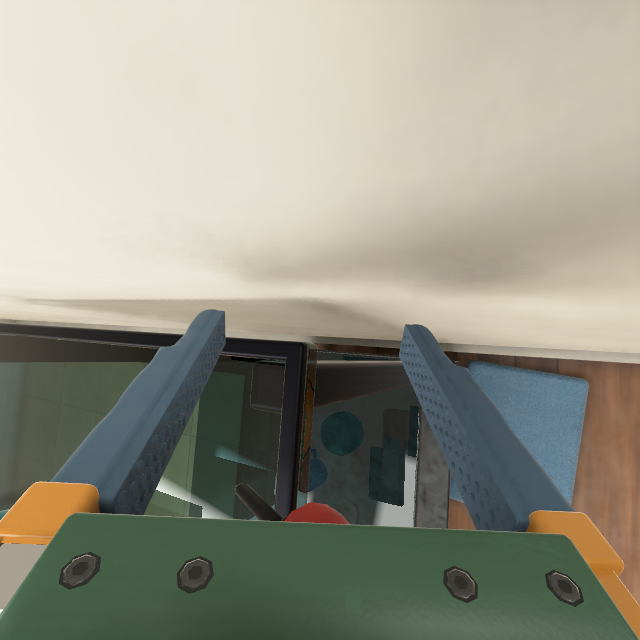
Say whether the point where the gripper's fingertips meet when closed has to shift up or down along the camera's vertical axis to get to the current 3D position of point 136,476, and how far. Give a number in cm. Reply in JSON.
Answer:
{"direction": "down", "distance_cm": 2.8}

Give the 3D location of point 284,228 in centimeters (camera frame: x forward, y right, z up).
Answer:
(10.3, -1.0, 2.6)

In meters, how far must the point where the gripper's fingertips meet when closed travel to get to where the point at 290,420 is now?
0.067

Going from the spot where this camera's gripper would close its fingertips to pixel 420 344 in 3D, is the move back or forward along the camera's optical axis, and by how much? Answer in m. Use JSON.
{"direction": "back", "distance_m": 0.020}

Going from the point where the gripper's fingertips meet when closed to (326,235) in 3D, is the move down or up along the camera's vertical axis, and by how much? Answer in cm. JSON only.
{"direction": "up", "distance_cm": 3.1}

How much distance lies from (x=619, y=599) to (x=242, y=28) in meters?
0.100

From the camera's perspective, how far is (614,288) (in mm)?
151

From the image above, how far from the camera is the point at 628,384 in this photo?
2.656 ft

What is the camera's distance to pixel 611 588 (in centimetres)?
6.4

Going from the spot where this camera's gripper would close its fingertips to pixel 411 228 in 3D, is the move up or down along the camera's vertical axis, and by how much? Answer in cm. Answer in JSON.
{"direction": "up", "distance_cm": 3.0}

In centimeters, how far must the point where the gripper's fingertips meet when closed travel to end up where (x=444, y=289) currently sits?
6.8

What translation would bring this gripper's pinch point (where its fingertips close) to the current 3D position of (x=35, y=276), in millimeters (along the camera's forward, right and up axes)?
(67, -180, 34)

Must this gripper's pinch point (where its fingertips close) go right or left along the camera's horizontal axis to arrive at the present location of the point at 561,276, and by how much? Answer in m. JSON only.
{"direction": "right", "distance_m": 0.092}

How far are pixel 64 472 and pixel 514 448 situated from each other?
0.341 ft

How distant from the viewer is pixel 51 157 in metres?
0.070

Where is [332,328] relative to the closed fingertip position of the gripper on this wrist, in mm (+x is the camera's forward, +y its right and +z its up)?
(443, 23, -8)

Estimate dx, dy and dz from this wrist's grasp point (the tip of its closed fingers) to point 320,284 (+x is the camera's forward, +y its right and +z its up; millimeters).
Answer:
(23, 3, 25)

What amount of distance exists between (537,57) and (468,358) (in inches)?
39.65

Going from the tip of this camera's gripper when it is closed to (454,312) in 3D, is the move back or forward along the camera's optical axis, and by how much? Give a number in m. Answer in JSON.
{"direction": "forward", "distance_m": 0.103}

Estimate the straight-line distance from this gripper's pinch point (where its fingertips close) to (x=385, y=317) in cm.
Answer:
19.2
